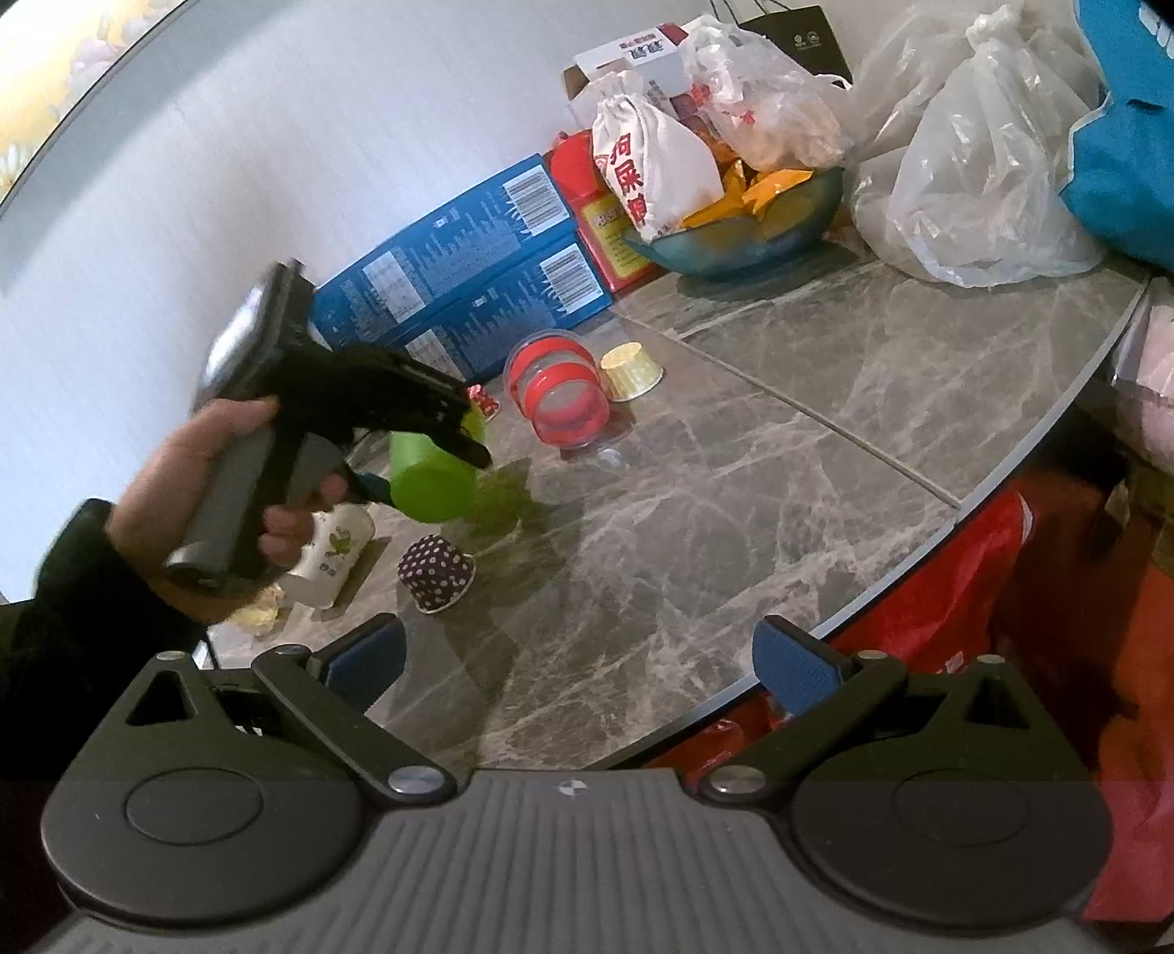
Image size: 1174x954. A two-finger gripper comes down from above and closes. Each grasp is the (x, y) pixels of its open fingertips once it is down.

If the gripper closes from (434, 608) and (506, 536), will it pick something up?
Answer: No

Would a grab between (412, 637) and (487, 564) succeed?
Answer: No

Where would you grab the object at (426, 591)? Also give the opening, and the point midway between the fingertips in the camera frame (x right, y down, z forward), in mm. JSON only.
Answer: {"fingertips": [[407, 613], [477, 546]], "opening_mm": 63, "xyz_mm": [-87, 54, 333]}

